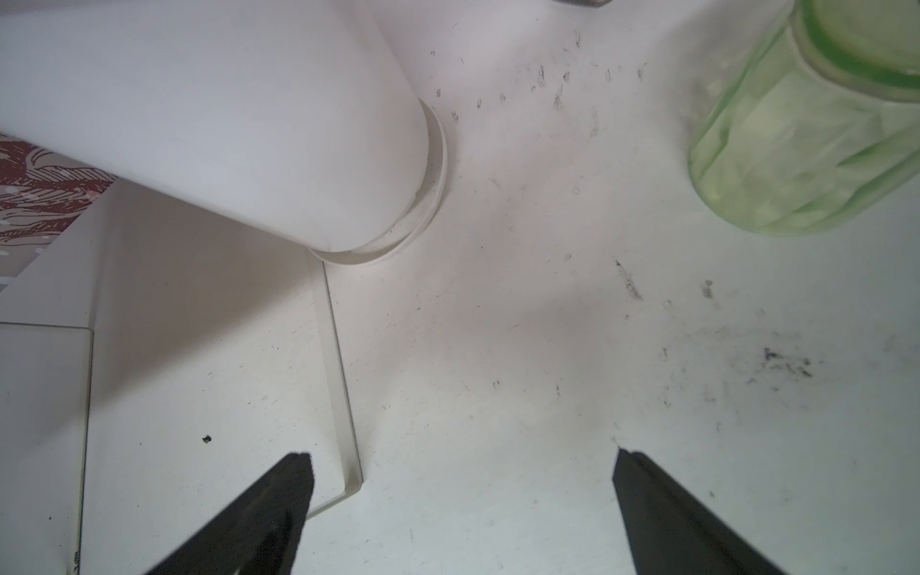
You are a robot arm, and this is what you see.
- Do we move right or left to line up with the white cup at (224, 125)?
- left
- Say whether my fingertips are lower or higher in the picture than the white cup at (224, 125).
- lower
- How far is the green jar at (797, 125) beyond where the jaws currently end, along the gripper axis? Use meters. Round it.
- about 0.05 m
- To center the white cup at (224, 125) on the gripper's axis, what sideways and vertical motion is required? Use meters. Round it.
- 0.07 m left, 0.08 m up
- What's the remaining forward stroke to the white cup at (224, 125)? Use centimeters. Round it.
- about 4 cm
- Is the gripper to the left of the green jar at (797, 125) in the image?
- yep
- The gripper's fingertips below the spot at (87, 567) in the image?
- nope
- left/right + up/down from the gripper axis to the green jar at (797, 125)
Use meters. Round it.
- 0.11 m right, 0.08 m up
